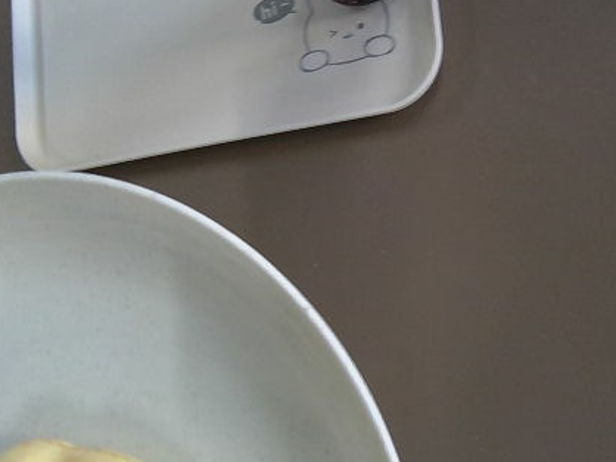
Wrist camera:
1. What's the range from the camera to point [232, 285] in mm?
Roughly 191 mm
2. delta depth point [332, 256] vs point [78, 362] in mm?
Roughly 181 mm
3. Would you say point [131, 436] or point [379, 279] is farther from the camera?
Point [379, 279]
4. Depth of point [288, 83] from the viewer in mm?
Roughly 404 mm
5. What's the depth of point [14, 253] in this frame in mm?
Roughly 203 mm
